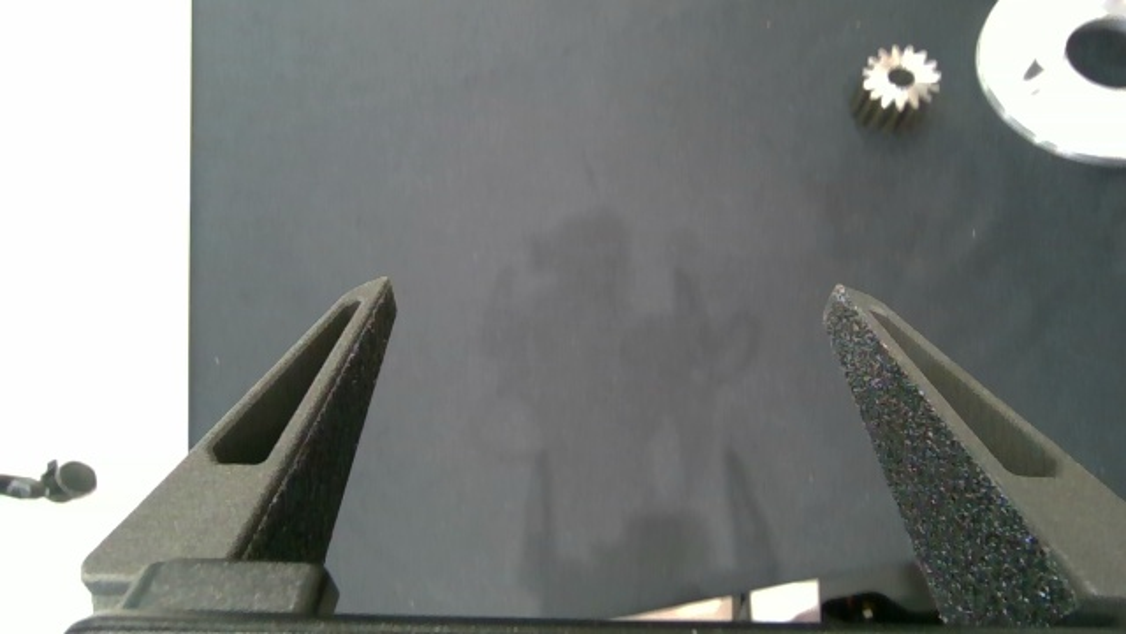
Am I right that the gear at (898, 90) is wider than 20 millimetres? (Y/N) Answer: Y
